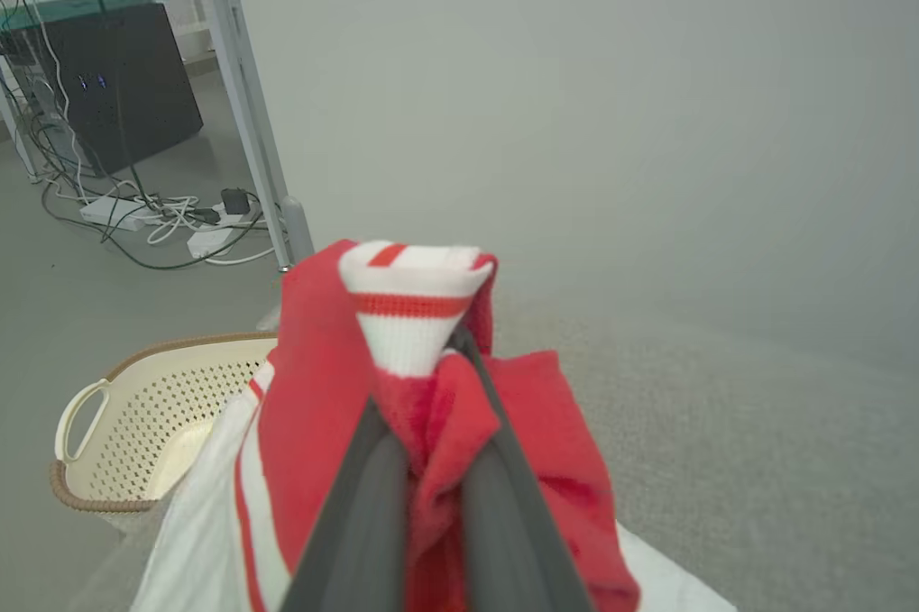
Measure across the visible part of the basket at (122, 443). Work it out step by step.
Real span ≈ 25.2 cm
Edges: (76, 509), (198, 337)
Apparent span = √((198 − 76)² + (509 − 337)²) = 211 px
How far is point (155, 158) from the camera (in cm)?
153.9
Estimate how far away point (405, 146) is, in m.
0.58
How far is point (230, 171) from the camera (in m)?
1.41
